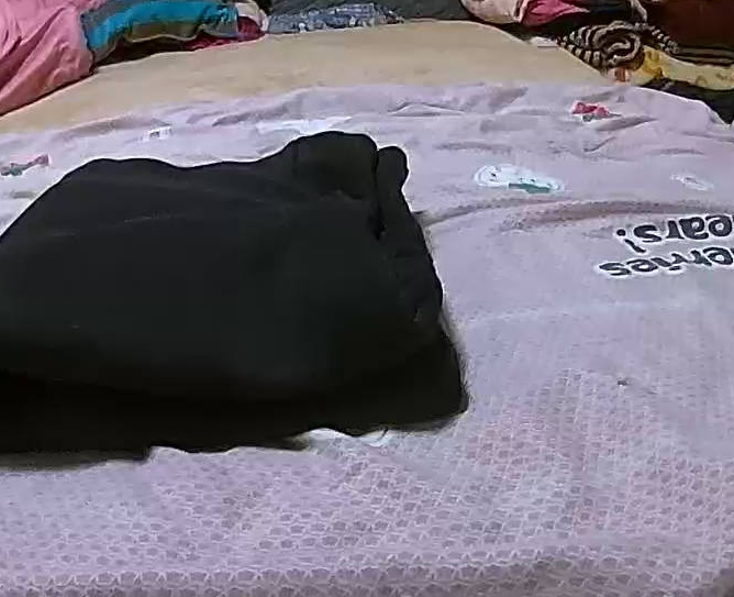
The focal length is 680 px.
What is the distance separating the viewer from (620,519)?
17.0cm

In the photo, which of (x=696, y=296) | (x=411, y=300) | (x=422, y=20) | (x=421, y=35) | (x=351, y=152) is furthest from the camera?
(x=422, y=20)

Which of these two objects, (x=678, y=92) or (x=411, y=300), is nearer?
(x=411, y=300)

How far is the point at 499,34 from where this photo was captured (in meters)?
1.51

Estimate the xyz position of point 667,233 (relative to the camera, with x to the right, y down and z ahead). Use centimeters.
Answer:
(18.0, -4.5, 37.8)

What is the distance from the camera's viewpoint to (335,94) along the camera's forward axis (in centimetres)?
70.7

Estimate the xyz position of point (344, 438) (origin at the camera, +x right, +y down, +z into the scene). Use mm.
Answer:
(-8, 46, 221)

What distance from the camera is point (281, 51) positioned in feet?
4.54

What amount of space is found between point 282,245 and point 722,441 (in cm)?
16.9

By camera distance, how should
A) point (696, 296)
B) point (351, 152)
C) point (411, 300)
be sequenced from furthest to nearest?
point (351, 152) > point (696, 296) > point (411, 300)

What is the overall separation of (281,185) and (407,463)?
185 millimetres

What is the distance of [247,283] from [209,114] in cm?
51.8

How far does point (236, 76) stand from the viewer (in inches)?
44.07

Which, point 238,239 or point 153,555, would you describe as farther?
point 238,239

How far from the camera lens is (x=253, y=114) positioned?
2.252ft

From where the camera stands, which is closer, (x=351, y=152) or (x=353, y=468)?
(x=353, y=468)

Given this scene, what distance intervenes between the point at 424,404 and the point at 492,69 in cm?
94.0

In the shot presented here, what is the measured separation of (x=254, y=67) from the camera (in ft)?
3.95

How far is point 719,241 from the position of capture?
1.223ft

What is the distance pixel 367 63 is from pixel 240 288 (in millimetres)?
1009

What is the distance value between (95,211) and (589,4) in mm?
1572

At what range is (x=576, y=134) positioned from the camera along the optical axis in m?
0.59

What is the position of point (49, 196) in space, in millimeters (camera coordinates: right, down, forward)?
(-175, -63, 347)
